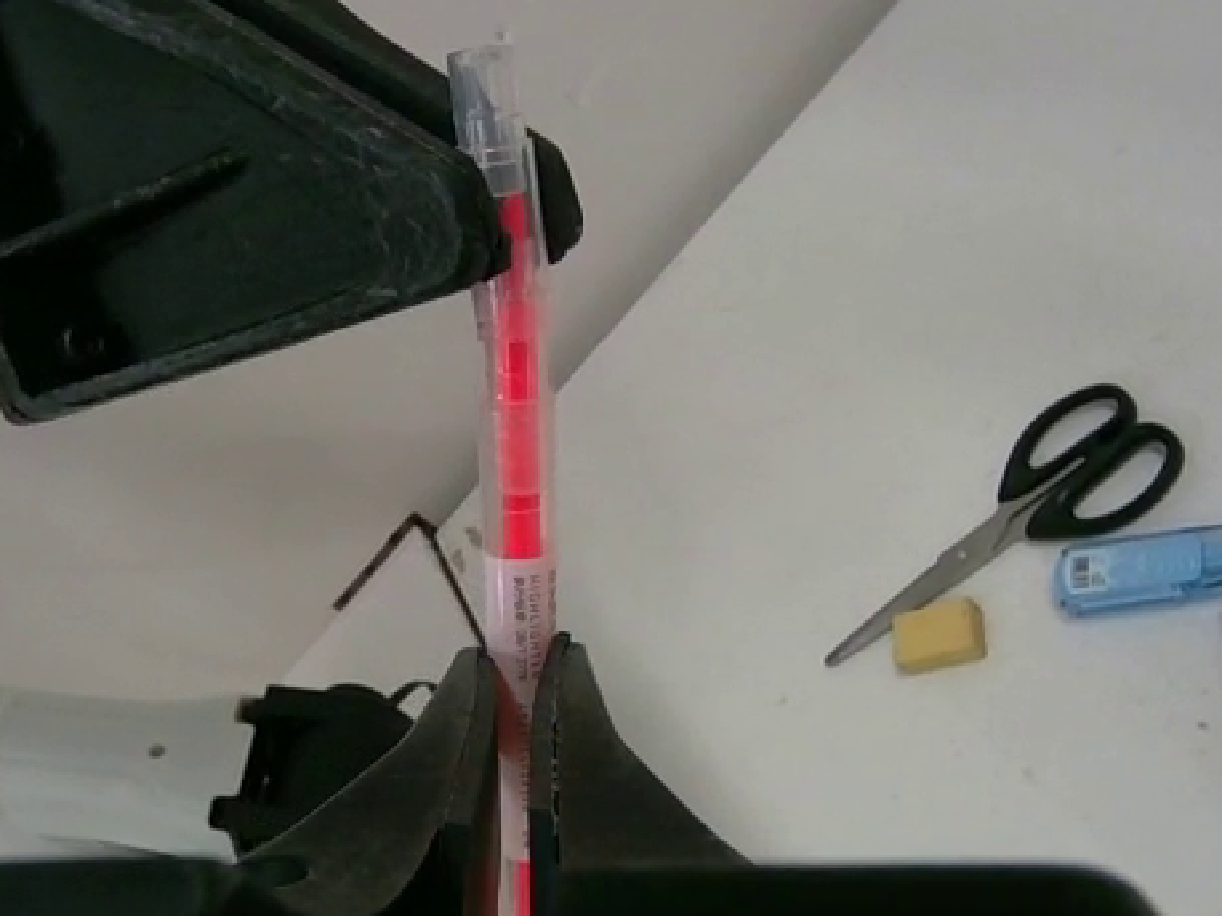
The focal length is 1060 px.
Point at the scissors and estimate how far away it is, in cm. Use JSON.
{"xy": [1044, 496], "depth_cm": 40.2}
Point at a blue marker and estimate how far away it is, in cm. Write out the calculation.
Pixel: (1180, 565)
Opposite edges: (1186, 532), (1195, 598)
Size in the image = √((1195 − 1186)² + (598 − 532)²) = 67 px
True size ≈ 2.2 cm
Depth = focal length × true size / size in the image = 1060 × 2.2 / 67 = 34.8 cm
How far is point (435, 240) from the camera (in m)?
0.120
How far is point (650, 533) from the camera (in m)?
0.565
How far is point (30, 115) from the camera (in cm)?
15.0
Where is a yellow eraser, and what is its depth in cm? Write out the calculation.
Pixel: (938, 637)
Opposite edges: (892, 645), (983, 627)
Size in the image = √((983 − 892)² + (645 − 627)²) = 93 px
True size ≈ 3.5 cm
Depth = focal length × true size / size in the image = 1060 × 3.5 / 93 = 39.9 cm
